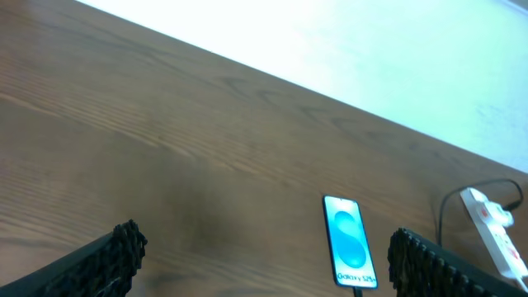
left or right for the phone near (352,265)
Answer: Right for the phone near (352,265).
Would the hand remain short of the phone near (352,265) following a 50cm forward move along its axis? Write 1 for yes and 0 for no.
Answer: 0
